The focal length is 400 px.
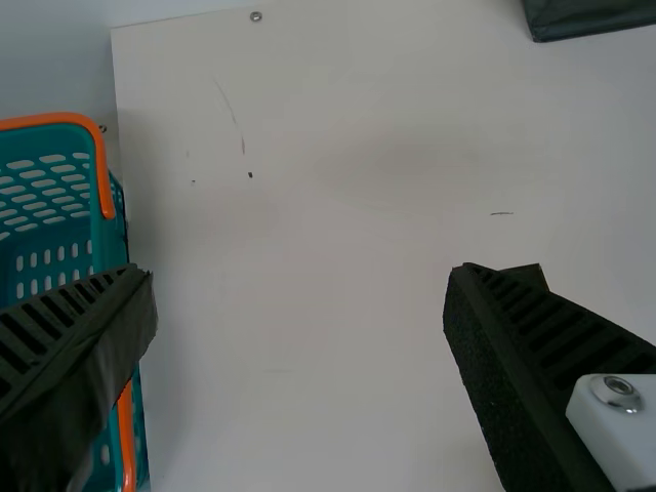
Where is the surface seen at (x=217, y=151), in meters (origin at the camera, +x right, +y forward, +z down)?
(-0.115, 0.415, -0.092)

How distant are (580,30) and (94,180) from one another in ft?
1.760

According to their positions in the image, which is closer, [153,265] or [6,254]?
[153,265]

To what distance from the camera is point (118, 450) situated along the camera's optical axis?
0.274 meters

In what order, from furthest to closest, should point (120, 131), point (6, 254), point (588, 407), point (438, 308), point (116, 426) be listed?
point (6, 254), point (120, 131), point (438, 308), point (116, 426), point (588, 407)

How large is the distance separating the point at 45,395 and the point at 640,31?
25.21 inches

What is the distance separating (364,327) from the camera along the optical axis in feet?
1.190

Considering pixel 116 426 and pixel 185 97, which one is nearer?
pixel 116 426

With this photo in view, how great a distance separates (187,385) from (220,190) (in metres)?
0.186

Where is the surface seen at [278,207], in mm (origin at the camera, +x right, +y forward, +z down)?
(-49, 397, -32)

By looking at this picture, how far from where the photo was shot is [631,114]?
43.8cm

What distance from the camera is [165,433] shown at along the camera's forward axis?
1.096 feet

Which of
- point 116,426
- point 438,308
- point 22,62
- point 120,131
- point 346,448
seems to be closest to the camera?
point 116,426

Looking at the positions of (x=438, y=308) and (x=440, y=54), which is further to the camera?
(x=440, y=54)

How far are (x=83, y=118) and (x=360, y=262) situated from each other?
11.39 inches

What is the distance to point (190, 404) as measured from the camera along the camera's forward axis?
341mm

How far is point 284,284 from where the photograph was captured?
0.374m

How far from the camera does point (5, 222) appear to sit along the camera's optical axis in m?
0.487

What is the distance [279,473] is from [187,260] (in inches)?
7.99

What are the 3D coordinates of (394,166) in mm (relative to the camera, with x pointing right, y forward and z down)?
(68, 413, -75)

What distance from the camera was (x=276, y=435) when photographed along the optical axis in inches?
13.15

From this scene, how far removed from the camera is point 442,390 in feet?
1.140

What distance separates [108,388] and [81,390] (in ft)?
0.034
